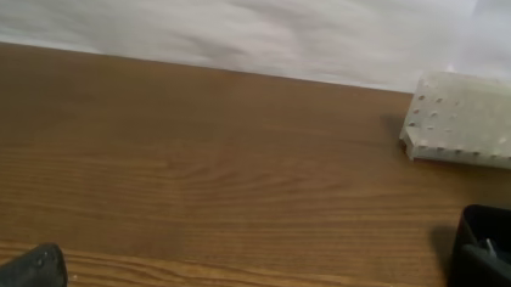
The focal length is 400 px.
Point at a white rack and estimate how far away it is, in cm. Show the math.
Location: (488, 123)
Edge pixels: (488, 165), (498, 80)
Size in the image = sqrt((498 - 488)**2 + (165 - 80)**2) = 86 px
Real size ~ 10.4 cm
Distance from the camera = focal length * real size / size in the image = 400 * 10.4 / 86 = 48.4 cm
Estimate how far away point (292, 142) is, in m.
0.47
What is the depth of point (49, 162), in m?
0.39
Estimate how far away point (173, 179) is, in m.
0.39
